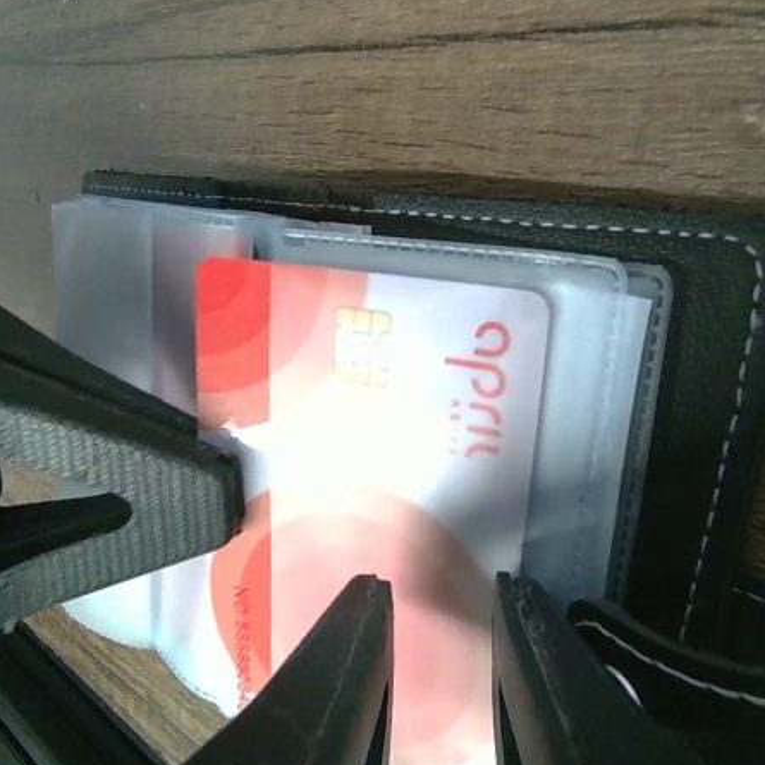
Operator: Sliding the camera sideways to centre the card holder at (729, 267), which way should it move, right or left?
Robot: right
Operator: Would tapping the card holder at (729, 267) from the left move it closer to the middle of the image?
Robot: no
